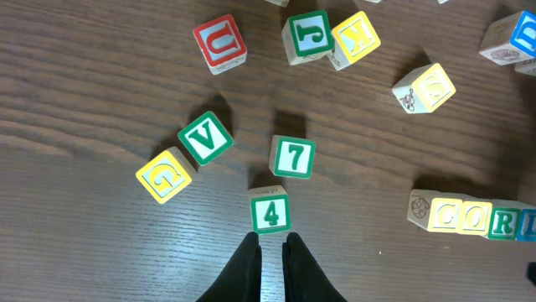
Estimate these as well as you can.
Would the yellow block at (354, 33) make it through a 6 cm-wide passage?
yes
